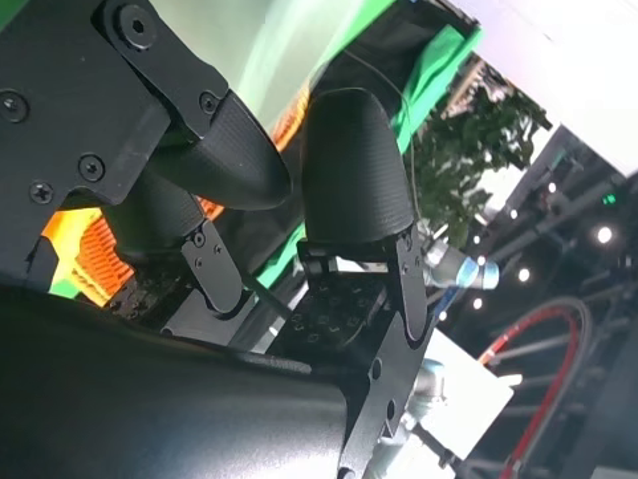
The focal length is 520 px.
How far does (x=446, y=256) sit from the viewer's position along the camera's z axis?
1319 millimetres

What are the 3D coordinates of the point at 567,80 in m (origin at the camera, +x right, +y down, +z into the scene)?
(1.270, -0.816, 2.564)

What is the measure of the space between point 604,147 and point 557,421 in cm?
249.0

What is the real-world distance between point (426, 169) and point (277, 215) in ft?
11.883

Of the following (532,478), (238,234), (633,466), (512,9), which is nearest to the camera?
(238,234)

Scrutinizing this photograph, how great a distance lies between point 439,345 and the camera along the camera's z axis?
81.42 inches

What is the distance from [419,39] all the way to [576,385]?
391.1 centimetres

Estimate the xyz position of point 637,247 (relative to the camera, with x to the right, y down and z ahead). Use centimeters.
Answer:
(296.0, 7.2, 455.8)

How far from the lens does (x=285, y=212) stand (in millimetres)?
1083

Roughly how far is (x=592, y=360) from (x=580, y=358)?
159 mm

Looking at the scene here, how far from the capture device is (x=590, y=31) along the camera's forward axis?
7.568 ft

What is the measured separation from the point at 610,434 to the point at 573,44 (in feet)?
8.687

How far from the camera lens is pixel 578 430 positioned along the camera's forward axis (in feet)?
12.333

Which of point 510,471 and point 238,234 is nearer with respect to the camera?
point 238,234

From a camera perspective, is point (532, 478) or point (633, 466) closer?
point (633, 466)

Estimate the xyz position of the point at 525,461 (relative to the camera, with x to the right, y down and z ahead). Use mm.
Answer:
(1745, 1872, 4150)

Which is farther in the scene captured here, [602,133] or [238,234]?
[602,133]

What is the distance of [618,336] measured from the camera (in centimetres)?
400.6

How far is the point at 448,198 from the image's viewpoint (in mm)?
4601

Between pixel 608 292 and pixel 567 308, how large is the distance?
1.669ft

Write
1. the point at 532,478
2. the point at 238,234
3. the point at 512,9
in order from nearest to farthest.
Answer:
the point at 238,234, the point at 512,9, the point at 532,478

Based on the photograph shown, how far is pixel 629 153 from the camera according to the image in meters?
2.606

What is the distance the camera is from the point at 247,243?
1047 millimetres
